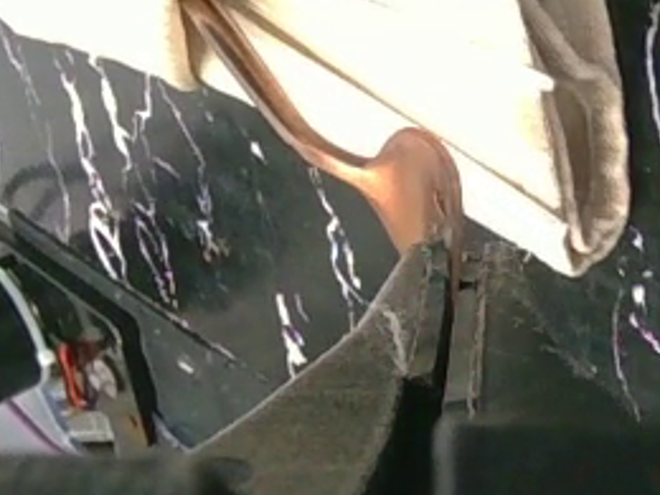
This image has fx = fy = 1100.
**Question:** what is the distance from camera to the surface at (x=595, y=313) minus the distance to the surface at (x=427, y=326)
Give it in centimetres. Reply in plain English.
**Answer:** The depth of the surface at (x=595, y=313) exceeds that of the surface at (x=427, y=326) by 13.3 cm.

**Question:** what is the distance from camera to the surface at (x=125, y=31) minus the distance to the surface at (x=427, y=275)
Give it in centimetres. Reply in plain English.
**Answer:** The depth of the surface at (x=125, y=31) exceeds that of the surface at (x=427, y=275) by 18.1 cm.

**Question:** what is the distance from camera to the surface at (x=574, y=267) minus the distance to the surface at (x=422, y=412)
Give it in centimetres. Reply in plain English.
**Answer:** The depth of the surface at (x=574, y=267) exceeds that of the surface at (x=422, y=412) by 13.2 cm.

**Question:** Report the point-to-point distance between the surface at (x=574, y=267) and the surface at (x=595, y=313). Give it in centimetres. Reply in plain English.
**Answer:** The distance separating the surface at (x=574, y=267) and the surface at (x=595, y=313) is roughly 2.6 cm.

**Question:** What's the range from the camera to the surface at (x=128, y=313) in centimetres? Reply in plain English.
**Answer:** The camera is separated from the surface at (x=128, y=313) by 50.2 cm.

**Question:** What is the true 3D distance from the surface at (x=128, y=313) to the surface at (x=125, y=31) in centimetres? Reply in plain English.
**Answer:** A string stretched from the surface at (x=128, y=313) to the surface at (x=125, y=31) would measure 21.2 cm.

